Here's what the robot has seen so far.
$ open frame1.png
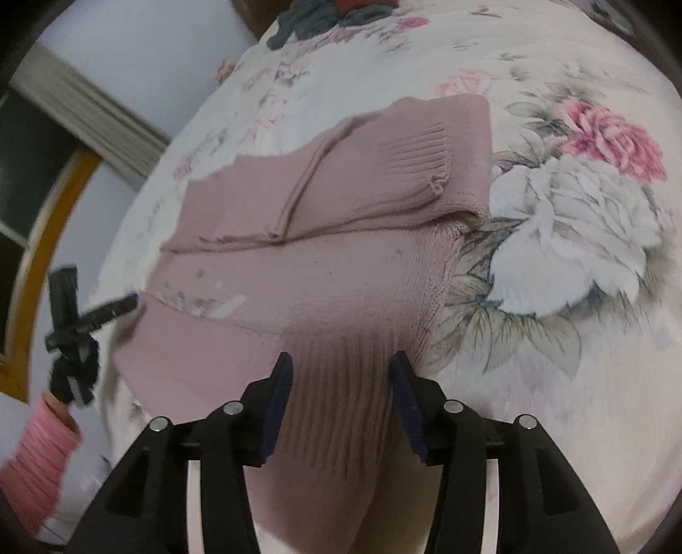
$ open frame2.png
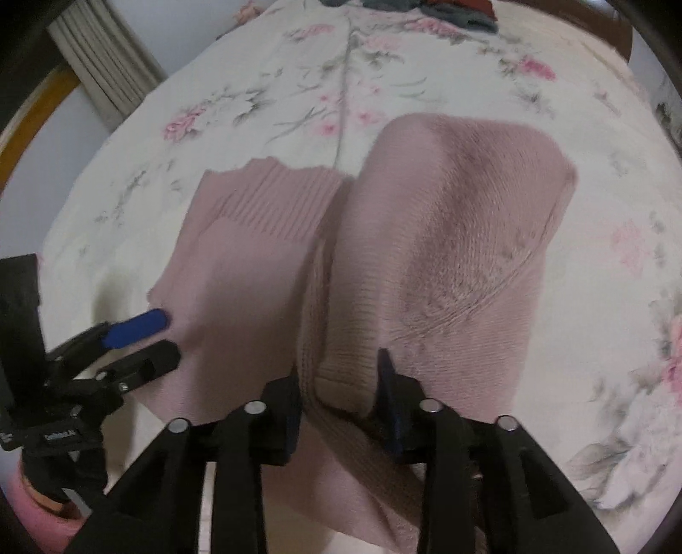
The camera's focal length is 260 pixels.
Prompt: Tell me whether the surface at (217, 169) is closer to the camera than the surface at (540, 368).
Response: No

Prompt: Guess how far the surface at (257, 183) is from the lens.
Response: 23.2cm

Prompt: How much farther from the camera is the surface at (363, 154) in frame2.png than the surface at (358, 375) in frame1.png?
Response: 10.6cm

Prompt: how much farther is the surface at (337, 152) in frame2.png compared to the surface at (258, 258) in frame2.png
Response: 6.7cm

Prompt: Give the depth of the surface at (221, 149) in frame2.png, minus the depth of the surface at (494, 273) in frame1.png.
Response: 16.5cm

